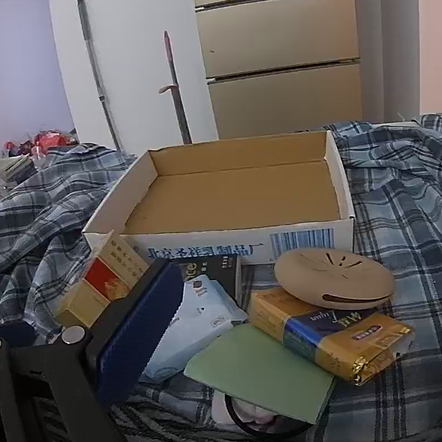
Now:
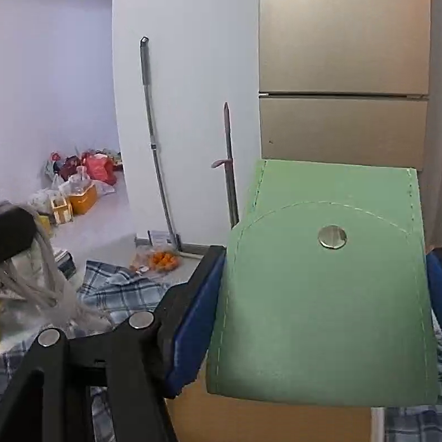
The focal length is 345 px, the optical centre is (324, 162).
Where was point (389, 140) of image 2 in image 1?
[323, 32]
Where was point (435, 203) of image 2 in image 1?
[382, 106]
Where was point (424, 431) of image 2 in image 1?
[395, 197]
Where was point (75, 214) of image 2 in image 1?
hidden
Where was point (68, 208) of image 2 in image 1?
hidden
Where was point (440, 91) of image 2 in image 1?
out of view
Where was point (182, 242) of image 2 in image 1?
hidden
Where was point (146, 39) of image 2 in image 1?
out of view
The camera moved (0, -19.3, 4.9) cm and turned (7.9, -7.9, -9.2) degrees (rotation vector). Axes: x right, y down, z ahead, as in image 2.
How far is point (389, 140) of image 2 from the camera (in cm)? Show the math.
Same point in image 1: (323, 32)
Lens distortion: too large to triangulate
Depth ~ 106.8 cm
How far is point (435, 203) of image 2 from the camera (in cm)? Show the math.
Same point in image 1: (382, 106)
Lens distortion: too large to triangulate
Depth ~ 169.9 cm
